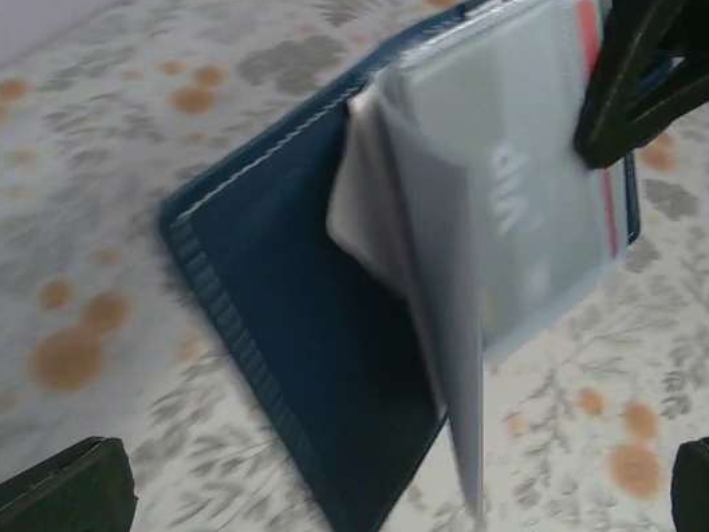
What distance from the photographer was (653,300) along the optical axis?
1.617 ft

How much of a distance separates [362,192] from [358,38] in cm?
59.4

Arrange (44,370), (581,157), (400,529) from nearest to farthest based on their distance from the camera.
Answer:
(581,157)
(400,529)
(44,370)

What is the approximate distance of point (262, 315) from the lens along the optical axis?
115mm

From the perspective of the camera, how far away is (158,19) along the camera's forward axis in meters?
0.636

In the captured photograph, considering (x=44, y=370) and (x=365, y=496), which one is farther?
(x=44, y=370)

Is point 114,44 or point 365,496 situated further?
point 114,44

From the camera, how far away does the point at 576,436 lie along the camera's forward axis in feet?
1.350

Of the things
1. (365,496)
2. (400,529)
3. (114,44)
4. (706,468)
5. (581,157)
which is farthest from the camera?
(114,44)

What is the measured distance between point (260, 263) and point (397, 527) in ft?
0.990

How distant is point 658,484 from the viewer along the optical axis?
39.7cm

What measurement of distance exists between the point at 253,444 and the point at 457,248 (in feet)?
0.988

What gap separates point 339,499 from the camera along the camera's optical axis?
0.456 ft

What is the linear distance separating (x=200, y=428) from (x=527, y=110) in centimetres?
31.3

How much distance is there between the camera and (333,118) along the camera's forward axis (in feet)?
0.394

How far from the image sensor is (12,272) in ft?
1.432

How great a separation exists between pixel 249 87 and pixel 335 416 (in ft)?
1.688

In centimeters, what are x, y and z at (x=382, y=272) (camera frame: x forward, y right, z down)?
(13.5, 0.7, 0.2)

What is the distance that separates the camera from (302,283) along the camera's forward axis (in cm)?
12.2

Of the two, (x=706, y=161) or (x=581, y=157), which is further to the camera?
(x=706, y=161)

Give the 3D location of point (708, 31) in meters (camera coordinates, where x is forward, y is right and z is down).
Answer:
(0.173, 0.111, -0.074)

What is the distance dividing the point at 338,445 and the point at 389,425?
0.018 metres

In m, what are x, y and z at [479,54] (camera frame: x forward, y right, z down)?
(0.138, 0.030, -0.051)
